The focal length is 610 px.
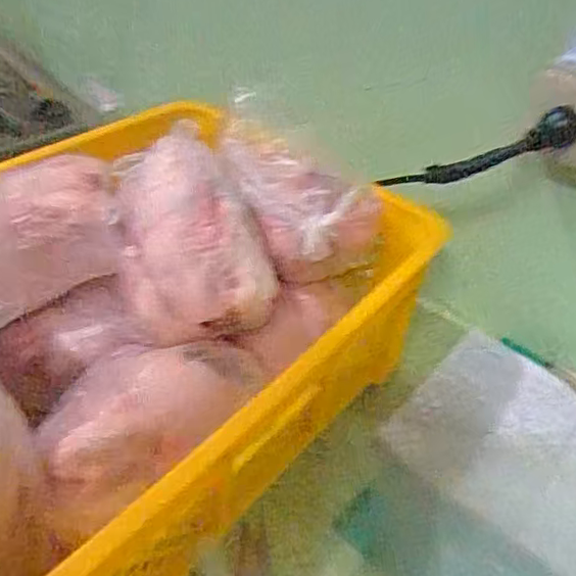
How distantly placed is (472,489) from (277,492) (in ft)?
0.557

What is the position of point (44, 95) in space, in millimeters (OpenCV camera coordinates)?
(-344, -271, 862)

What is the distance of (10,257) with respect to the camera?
1.496ft

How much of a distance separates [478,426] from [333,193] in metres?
0.258

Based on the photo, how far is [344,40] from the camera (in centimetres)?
49.4

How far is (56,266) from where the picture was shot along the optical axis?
46.2 centimetres

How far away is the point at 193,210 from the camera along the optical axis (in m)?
0.474

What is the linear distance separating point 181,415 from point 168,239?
0.443 feet

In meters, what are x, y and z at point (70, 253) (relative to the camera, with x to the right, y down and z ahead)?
(-0.163, -0.026, 0.460)

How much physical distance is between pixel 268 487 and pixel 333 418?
0.292 feet

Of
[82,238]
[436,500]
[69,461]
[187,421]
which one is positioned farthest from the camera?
[436,500]

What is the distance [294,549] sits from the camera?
47.7cm

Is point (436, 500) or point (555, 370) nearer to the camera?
point (436, 500)

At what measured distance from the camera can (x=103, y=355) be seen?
0.468 meters

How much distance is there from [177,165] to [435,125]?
0.269 m

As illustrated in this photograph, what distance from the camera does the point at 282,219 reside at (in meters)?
0.533

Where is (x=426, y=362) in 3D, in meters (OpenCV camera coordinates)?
(0.145, 0.078, 0.640)

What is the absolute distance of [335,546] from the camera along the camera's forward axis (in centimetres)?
48.7

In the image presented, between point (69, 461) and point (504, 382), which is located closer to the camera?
point (69, 461)

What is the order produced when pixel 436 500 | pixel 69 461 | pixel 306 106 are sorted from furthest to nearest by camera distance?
1. pixel 306 106
2. pixel 436 500
3. pixel 69 461

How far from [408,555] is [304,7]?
1.399 ft

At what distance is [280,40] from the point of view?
50.3cm

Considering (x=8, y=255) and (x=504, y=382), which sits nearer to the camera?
(x=8, y=255)
